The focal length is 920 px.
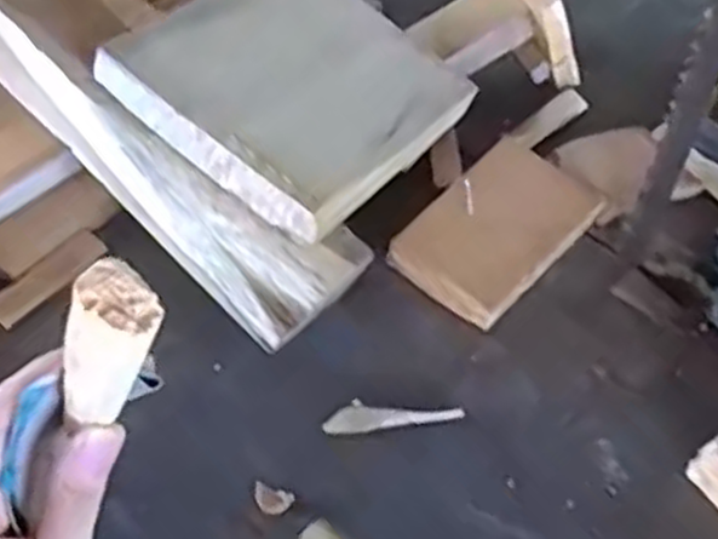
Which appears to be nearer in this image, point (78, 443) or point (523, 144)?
point (78, 443)

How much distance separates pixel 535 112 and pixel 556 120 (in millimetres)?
14

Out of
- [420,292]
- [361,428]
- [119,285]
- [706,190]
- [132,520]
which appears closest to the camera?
[119,285]

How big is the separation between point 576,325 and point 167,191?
8.91 inches

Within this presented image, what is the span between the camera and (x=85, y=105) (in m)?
0.459

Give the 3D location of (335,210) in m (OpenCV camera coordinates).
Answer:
(-0.011, -0.029, 0.450)

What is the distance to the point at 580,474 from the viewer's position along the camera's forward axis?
0.440 meters

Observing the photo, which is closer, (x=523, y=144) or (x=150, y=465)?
(x=150, y=465)

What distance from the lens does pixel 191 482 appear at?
41.2cm

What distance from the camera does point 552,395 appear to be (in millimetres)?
468

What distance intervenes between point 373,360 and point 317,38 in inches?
7.04

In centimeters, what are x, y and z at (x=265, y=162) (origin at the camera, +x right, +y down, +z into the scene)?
(-4.4, -5.1, 43.7)

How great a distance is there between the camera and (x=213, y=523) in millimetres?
404

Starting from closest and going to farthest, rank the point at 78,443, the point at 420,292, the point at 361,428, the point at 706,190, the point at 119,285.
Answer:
the point at 119,285 < the point at 78,443 < the point at 361,428 < the point at 420,292 < the point at 706,190

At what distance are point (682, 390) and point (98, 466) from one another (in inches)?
11.79

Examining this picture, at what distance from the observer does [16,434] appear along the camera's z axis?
0.319 metres

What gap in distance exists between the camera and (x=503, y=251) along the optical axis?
508 mm

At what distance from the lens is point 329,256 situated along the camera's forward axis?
0.451m

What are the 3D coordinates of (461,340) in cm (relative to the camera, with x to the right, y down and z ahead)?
(5.3, 3.7, 48.0)

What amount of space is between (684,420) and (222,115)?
27.0 centimetres

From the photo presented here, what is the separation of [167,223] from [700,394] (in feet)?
0.924

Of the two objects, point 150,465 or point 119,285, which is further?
point 150,465

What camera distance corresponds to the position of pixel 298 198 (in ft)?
1.437
